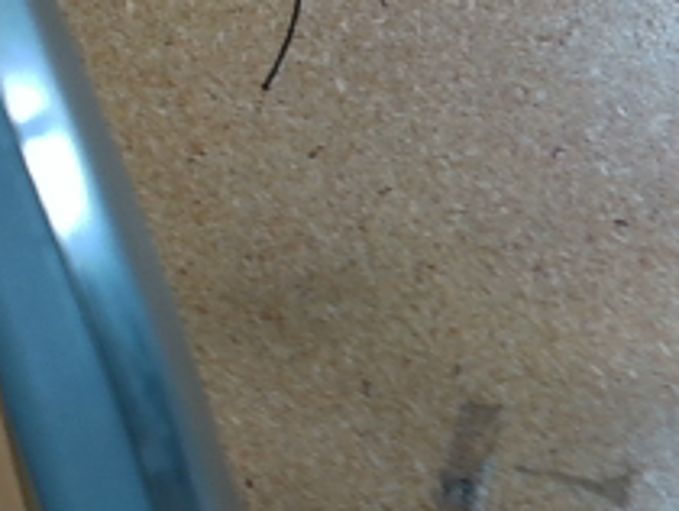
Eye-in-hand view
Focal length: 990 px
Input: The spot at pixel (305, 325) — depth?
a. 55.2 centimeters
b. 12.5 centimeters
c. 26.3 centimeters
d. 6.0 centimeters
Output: c
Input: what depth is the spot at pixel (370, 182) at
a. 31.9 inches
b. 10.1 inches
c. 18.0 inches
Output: b
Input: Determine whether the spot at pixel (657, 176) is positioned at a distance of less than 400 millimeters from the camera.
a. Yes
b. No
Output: a
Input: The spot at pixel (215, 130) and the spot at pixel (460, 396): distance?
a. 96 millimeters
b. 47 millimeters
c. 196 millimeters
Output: a
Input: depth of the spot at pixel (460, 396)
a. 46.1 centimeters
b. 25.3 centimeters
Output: b
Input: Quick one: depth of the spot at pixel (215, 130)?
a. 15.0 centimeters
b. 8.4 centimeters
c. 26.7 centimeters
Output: c
